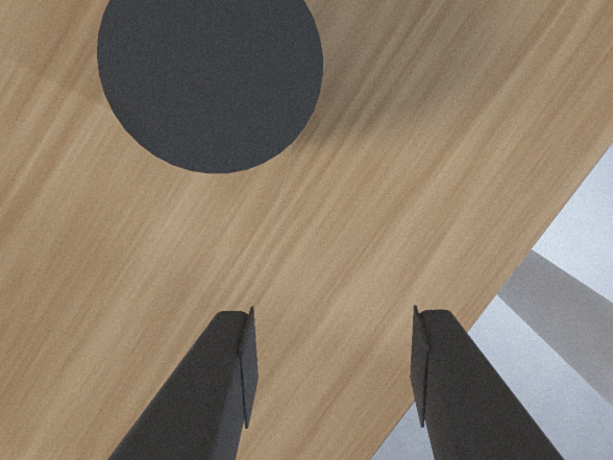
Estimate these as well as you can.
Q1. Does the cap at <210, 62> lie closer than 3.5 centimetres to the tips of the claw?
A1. no

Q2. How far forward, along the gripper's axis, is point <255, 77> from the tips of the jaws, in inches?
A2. 1.7 inches forward.

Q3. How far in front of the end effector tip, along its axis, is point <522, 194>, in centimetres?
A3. 7.8 centimetres forward.

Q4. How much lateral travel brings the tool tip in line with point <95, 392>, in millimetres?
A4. Something like 82 millimetres left.

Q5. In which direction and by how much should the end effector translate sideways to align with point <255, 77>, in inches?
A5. Close to 0.8 inches left.

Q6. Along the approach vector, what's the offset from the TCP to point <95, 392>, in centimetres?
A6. Roughly 5.5 centimetres ahead of the tips.

